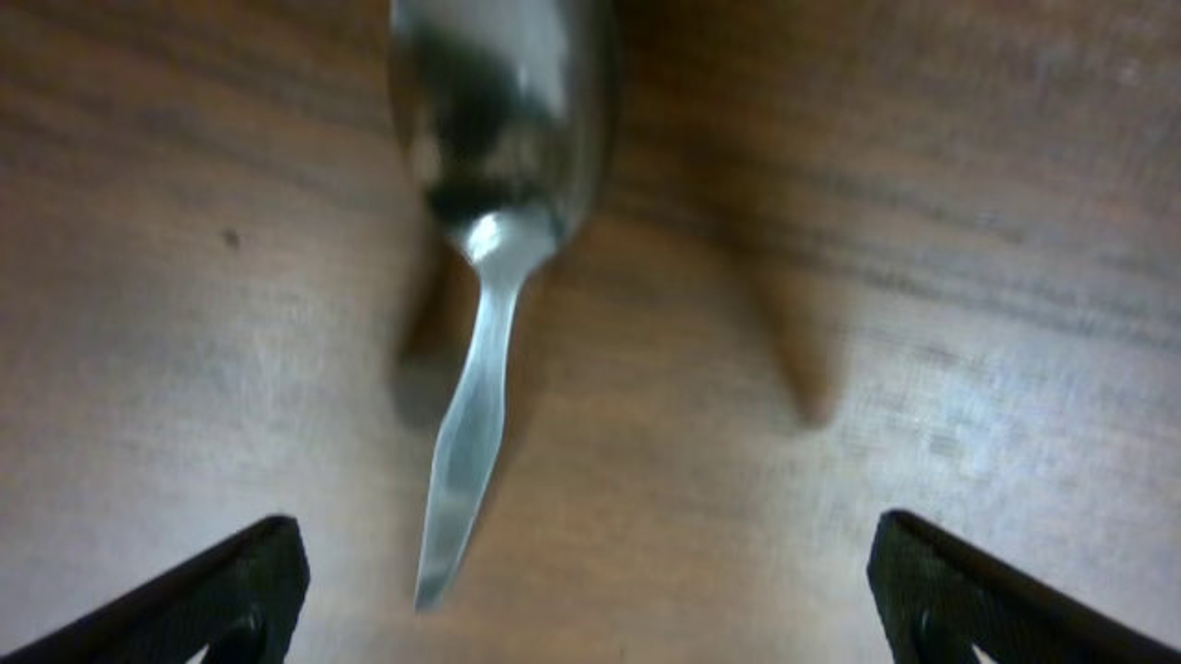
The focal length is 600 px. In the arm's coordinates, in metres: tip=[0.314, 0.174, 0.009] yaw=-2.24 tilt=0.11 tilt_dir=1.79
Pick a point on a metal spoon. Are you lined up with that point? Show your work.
Metal spoon: pixel (502, 63)
Where the gripper would land: (595, 460)
Gap right in the image ~ -0.013 m
Gap up in the image ~ 0.069 m
Image right, in the arm's axes = (cos(yaw), sin(yaw)) = (cos(-2.24), sin(-2.24)) = (-0.620, -0.784)
Image up, in the arm's axes = (-sin(yaw), cos(yaw)) = (0.784, -0.620)
Move = gap right * image right + gap up * image up = -0.013 * (-0.620, -0.784) + 0.069 * (0.784, -0.620) = (0.062, -0.033) m
Target = tip + move = (0.314, 0.174) + (0.062, -0.033) = (0.376, 0.141) m
Distance to move = sqrt(0.062**2 + (-0.033)**2) = 0.070 m
Lined up (within 0.02 m)? 0.070 >= 0.02, so no
